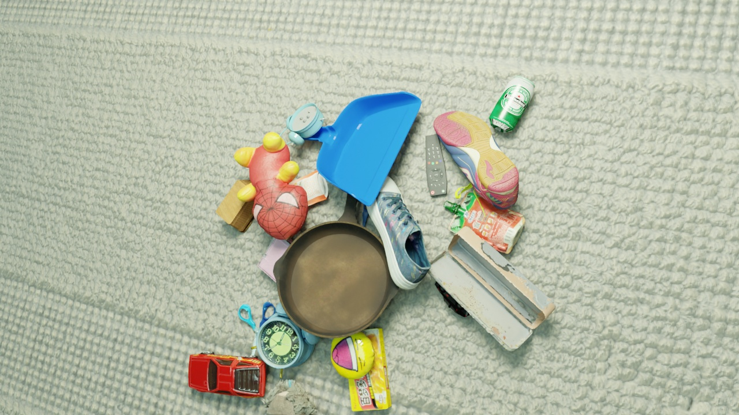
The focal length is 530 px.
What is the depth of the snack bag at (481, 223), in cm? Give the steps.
Edge pixels: (444, 202), (518, 238)
Real size ≈ 15.5 cm
Size in pixels = √((518 - 444)² + (238 - 202)²) = 82 px
Depth = focal length · real size / size in pixels = 530 · 15.5 / 82 = 100.2 cm
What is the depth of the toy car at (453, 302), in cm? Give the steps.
Edge pixels: (434, 284), (466, 316)
Real size ≈ 8.5 cm
Size in pixels = √((466 - 434)² + (316 - 284)²) = 45 px
Depth = focal length · real size / size in pixels = 530 · 8.5 / 45 = 100.1 cm
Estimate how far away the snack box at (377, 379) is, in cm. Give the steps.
Edge pixels: (366, 329), (374, 410)
Real size ≈ 15.9 cm
Size in pixels = √((374 - 366)² + (410 - 329)²) = 81 px
Depth = focal length · real size / size in pixels = 530 · 15.9 / 81 = 104.0 cm
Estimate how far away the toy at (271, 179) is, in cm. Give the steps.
Edge pixels: (242, 147), (293, 236)
Real size ≈ 21.0 cm
Size in pixels = √((293 - 242)² + (236 - 147)²) = 103 px
Depth = focal length · real size / size in pixels = 530 · 21.0 / 103 = 108.1 cm
